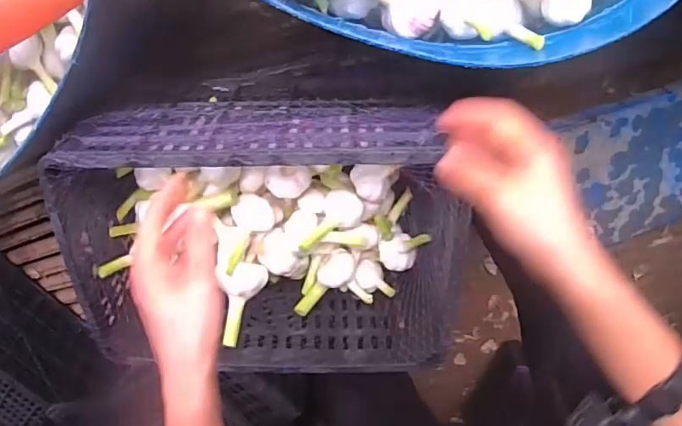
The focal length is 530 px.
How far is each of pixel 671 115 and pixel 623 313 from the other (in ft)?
2.358

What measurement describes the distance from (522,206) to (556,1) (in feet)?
0.865

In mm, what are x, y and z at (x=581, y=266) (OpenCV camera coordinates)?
(151, 36, 306)

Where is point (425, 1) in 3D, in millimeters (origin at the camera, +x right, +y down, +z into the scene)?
(79, -204, 471)

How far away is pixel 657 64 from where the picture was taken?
3.952 ft

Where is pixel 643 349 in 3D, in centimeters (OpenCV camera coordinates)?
(20.0, 9.6, 30.1)

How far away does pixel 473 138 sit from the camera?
353 millimetres

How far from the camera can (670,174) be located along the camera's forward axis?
35.11 inches

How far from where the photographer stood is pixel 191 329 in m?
0.322

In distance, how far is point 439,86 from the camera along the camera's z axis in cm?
74.2

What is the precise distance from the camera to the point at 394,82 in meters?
0.753

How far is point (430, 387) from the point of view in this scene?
48.51 inches

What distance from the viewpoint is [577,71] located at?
90.2cm

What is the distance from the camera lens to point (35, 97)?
50.6cm
